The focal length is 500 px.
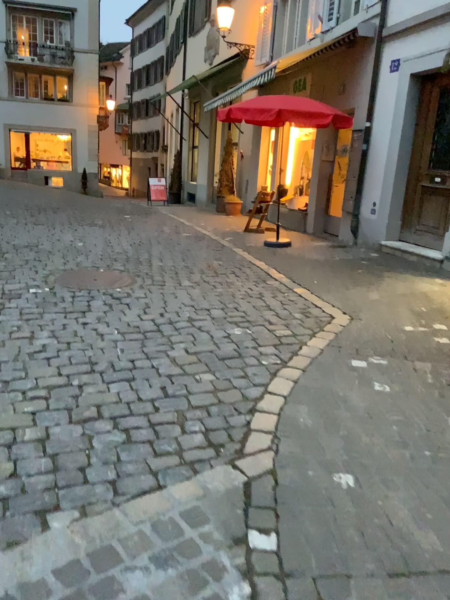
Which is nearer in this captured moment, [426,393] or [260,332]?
[426,393]

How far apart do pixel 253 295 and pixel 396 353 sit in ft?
5.27

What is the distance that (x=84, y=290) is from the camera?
452 cm

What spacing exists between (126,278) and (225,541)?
3482mm

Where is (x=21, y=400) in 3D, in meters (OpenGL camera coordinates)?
(-1.05, -0.56, -2.58)

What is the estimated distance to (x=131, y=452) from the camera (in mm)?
2260

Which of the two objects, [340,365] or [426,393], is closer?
[426,393]

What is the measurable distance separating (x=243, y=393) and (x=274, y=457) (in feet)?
2.10

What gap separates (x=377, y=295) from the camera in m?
4.84

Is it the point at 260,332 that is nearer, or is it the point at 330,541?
the point at 330,541

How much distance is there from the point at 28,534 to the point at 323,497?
44.1 inches

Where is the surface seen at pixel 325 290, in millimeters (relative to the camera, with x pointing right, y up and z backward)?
(1018, 28, -4977)

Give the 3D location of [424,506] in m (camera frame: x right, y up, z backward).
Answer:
(0.80, -0.85, -1.99)

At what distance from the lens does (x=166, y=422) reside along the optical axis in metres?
2.54

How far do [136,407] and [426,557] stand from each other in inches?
59.9

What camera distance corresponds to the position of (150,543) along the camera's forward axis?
1712mm

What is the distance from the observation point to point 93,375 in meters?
2.95

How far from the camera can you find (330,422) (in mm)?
2598

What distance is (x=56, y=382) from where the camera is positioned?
9.25 feet

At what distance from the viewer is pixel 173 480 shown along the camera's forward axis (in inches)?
82.0

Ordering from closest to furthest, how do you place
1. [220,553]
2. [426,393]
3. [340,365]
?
[220,553] → [426,393] → [340,365]

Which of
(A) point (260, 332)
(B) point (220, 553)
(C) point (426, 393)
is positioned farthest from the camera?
(A) point (260, 332)

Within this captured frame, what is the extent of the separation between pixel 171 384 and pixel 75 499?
1082 mm
